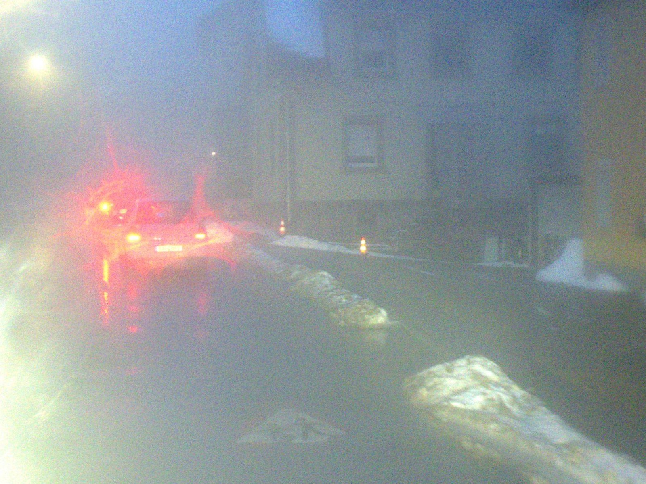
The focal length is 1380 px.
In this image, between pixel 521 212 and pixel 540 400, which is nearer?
pixel 540 400

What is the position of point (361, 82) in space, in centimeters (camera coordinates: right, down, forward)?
(112, -454, 3970)

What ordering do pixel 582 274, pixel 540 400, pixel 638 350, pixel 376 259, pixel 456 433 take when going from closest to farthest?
pixel 456 433 < pixel 540 400 < pixel 638 350 < pixel 582 274 < pixel 376 259

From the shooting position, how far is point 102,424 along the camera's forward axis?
32.6 ft

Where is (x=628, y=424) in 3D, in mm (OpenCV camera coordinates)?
(2272, 1353, 10299)

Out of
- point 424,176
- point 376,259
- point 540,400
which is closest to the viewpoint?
point 540,400

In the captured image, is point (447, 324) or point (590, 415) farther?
point (447, 324)

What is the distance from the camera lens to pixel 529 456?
8840mm

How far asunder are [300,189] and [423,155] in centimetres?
372

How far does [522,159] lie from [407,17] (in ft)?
17.4

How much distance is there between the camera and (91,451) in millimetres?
8878

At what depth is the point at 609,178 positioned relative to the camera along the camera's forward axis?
93.2 ft

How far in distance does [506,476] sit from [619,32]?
21263 mm

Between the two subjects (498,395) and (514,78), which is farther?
(514,78)

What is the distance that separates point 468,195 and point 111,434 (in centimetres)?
3012

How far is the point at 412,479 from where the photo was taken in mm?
8007

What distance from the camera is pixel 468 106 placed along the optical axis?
40.0 m

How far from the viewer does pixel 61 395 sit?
1140 cm

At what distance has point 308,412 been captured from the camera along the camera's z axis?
1060 centimetres

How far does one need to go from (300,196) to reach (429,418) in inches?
1142

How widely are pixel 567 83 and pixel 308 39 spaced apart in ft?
25.1

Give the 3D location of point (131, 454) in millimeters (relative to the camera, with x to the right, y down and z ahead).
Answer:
(-1214, 1343, 8782)

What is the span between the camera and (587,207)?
34.2 metres
